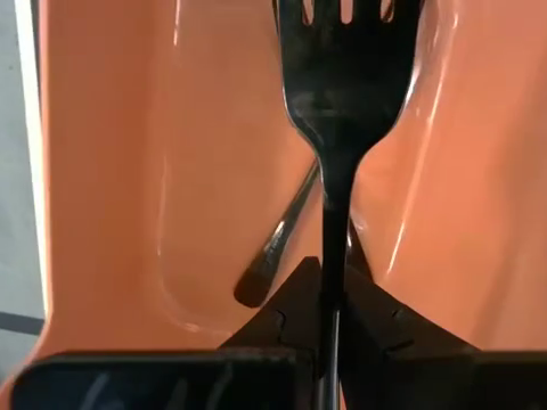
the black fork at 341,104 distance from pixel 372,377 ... 53 millimeters.
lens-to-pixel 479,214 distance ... 206 millimeters.
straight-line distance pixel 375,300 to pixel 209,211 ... 155 millimeters.
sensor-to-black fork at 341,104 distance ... 76 millimeters.
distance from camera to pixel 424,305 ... 226 millimeters.
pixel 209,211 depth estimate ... 218 millimeters.
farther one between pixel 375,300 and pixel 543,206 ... Pixel 543,206.
